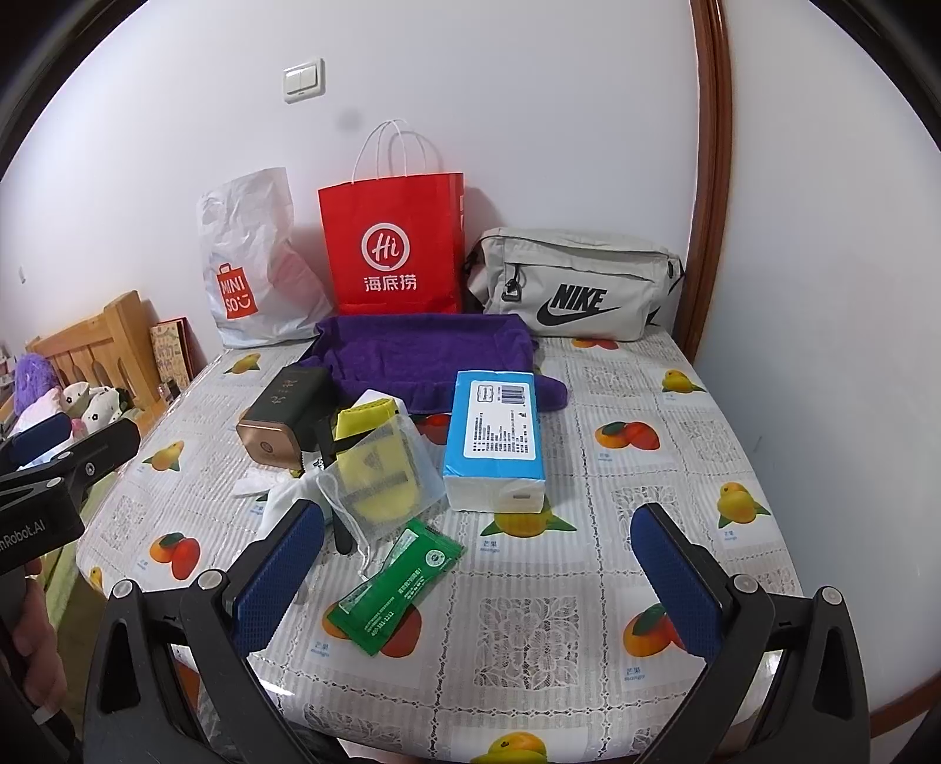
### If this photo were flipped upside down, would the green packet at x=393, y=587 appear above the tissue pack?
A) yes
B) no
A)

### Which of the pouch or the green packet at x=393, y=587 survives longer if the picture is cropped downward from its top?
A) the green packet
B) the pouch
A)

